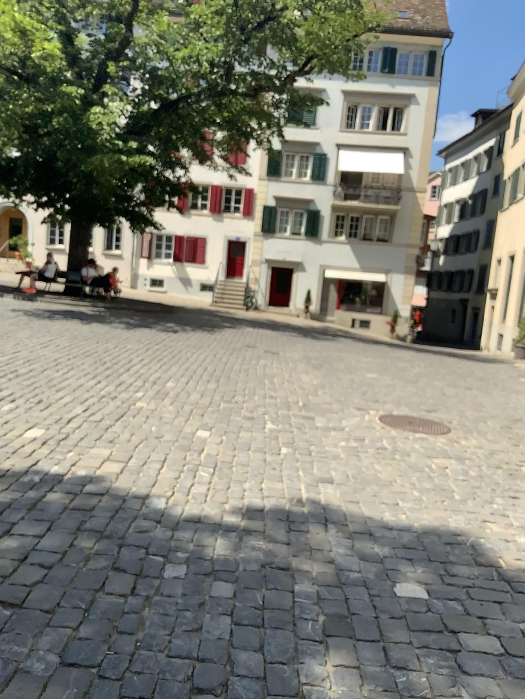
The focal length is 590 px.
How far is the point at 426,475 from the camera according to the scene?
470 centimetres

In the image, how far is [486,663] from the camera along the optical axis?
96.7 inches

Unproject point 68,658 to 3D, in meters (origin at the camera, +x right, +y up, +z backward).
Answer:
(-0.73, -1.16, -2.21)

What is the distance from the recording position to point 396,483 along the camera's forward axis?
4469 mm

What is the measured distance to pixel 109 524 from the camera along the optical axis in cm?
331

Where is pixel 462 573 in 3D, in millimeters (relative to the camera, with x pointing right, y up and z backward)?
(1076, -1226, -3199)

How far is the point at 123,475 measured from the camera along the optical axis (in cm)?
405

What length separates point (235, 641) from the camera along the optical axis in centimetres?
242

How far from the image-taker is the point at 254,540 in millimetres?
3328

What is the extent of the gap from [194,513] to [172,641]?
48.6 inches

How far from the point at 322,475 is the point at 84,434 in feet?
6.34

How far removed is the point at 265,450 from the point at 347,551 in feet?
5.47

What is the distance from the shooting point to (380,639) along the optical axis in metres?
2.56

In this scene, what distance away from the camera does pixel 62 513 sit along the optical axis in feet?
11.1

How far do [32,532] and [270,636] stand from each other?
142 cm

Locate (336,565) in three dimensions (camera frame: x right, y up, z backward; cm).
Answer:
(39, -116, -315)
